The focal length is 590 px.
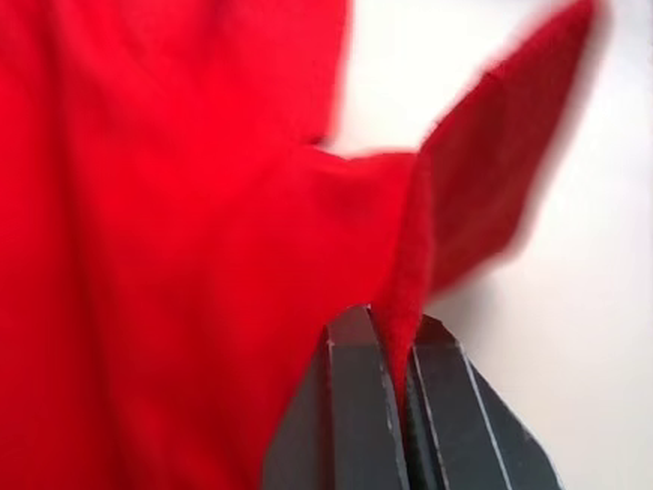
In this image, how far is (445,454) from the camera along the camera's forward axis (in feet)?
0.200

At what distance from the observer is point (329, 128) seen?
0.601 ft

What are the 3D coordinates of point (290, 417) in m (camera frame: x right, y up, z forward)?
(-0.004, -0.020, 0.067)

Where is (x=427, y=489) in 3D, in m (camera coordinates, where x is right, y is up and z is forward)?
(0.010, -0.025, 0.060)

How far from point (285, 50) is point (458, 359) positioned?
0.506ft

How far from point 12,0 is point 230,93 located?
0.081 meters

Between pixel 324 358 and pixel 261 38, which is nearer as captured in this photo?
pixel 324 358

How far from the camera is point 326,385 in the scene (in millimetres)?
70

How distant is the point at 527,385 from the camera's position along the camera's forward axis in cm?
14.2

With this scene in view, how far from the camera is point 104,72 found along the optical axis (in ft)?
0.580

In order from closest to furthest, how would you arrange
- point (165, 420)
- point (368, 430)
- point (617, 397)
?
point (368, 430) < point (165, 420) < point (617, 397)

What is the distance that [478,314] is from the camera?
15.3 centimetres

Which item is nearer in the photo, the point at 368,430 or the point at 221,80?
the point at 368,430

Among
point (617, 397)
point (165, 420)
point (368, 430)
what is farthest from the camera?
point (617, 397)

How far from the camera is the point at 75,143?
0.525 ft

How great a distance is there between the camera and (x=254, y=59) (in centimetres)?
19.5

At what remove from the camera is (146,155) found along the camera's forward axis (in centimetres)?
16.1

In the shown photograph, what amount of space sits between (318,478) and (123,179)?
0.378 ft

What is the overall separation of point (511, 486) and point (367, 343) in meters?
0.023

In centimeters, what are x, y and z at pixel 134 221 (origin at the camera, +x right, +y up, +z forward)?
(-4.8, 0.6, 14.6)

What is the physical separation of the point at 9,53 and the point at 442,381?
0.177 meters

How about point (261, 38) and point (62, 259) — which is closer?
point (62, 259)
